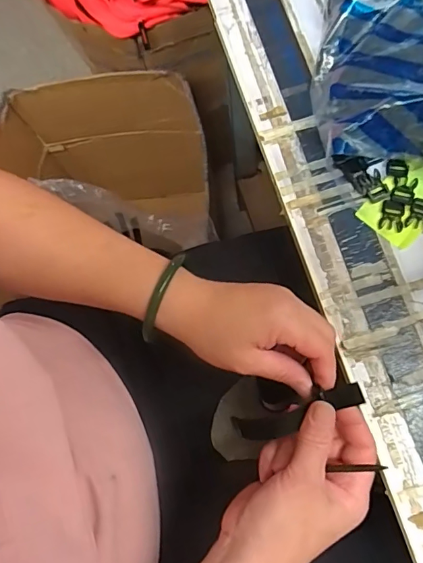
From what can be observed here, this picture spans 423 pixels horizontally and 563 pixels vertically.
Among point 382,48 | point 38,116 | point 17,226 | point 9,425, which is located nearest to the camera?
point 9,425

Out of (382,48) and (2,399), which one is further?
(382,48)

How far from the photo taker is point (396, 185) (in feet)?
1.499

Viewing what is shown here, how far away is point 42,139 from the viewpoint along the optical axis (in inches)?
41.53

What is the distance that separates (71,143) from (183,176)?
0.304m

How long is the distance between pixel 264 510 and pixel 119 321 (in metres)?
0.283

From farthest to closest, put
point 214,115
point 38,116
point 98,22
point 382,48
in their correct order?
point 214,115
point 38,116
point 98,22
point 382,48

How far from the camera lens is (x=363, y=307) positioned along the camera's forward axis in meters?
0.427

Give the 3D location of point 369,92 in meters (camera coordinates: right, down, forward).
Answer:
(0.146, -0.174, 0.422)

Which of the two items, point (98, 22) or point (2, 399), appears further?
point (98, 22)

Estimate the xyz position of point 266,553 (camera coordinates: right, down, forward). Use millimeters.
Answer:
(33, 165, 273)

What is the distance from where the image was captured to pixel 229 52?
530 mm

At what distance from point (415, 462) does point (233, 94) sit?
2.546ft

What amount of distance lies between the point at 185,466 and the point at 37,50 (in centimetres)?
158.2

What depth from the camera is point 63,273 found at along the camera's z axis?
1.080ft

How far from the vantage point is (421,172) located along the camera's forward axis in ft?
1.484

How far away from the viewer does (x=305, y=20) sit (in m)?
0.523

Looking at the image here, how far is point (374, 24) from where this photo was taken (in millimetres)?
454

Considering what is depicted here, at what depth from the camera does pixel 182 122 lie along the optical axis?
3.366ft

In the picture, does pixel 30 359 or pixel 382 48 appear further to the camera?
pixel 382 48

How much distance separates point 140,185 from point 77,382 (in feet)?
3.221

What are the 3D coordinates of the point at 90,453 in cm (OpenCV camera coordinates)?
(-8.8, 12.6, 33.8)

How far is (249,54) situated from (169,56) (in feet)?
1.613
